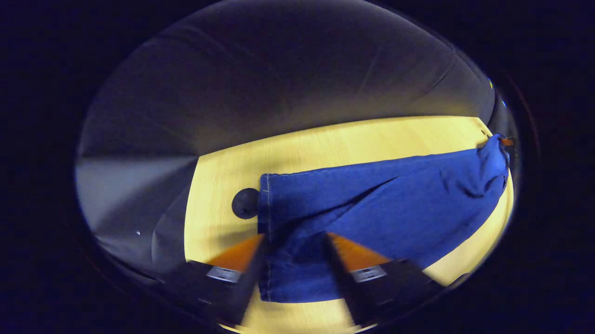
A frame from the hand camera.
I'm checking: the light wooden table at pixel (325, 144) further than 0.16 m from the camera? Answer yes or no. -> yes
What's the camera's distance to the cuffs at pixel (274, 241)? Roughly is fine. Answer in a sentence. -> The camera is 0.19 m from the cuffs at pixel (274, 241).
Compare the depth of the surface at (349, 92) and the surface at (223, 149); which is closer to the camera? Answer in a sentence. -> The surface at (349, 92) is the nearer one.
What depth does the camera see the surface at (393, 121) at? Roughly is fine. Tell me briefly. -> Close to 0.28 m.
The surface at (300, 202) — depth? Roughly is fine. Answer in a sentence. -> I'd estimate 0.22 m.
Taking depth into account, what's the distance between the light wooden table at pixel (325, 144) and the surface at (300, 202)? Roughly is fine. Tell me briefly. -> Just about 0.13 m.
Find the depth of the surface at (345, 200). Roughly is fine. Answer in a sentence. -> The camera is 0.21 m from the surface at (345, 200).
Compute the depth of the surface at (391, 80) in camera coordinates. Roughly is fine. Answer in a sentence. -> The camera is 0.14 m from the surface at (391, 80).
